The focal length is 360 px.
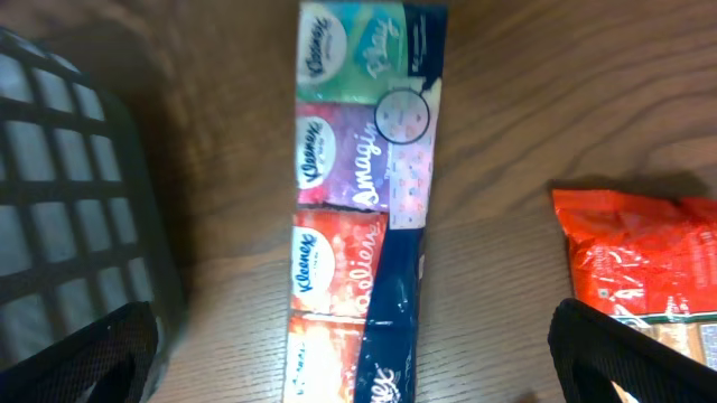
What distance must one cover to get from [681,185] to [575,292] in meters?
0.090

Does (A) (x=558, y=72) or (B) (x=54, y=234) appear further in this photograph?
(A) (x=558, y=72)

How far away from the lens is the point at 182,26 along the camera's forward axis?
24.5cm

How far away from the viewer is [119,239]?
194 mm

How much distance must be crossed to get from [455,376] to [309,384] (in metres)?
0.107

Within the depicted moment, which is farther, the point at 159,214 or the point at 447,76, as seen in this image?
the point at 159,214

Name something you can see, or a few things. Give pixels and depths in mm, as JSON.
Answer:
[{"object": "orange packet", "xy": [649, 263], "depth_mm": 190}, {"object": "long tissue pack", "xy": [361, 191], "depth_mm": 180}]

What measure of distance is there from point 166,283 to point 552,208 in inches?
9.79

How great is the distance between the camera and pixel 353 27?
179 mm

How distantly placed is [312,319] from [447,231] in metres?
0.103

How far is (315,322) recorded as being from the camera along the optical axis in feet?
0.605

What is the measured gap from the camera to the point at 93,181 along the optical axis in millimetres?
186

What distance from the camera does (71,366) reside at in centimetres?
6.5

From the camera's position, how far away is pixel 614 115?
217 millimetres

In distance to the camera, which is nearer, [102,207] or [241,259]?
[102,207]

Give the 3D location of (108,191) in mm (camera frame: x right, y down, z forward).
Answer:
(-133, -4, 195)

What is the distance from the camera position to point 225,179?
24.8cm

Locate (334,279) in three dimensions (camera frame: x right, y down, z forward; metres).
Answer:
(-0.010, 0.040, 0.182)
